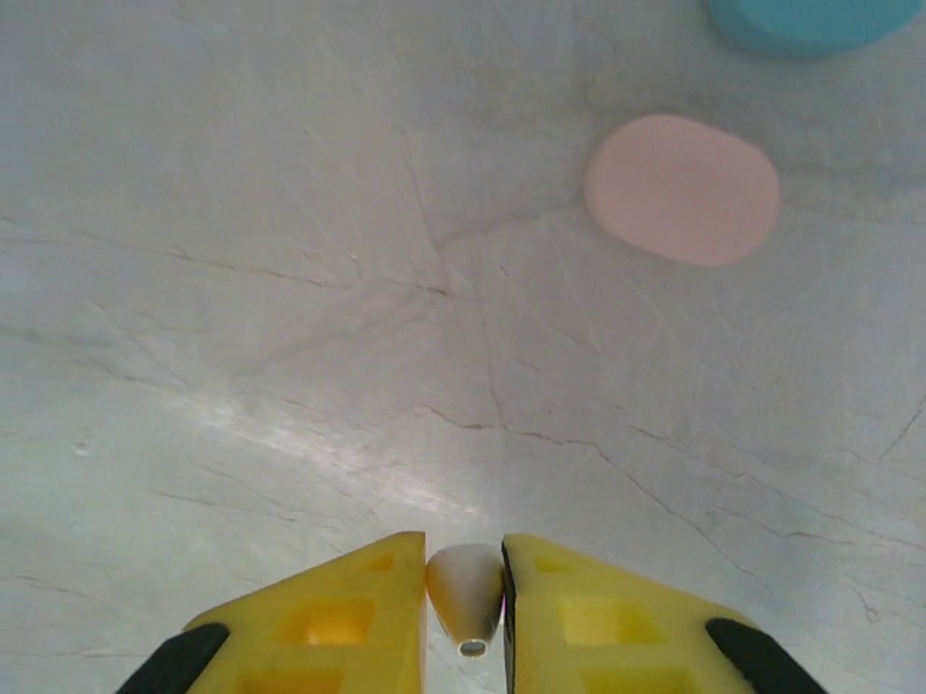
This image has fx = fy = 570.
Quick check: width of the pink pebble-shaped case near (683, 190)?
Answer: 4 centimeters.
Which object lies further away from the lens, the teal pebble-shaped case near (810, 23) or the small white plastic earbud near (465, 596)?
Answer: The teal pebble-shaped case.
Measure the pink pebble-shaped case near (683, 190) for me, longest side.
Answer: 6 centimeters.
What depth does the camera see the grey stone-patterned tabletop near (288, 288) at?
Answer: 21 centimeters.
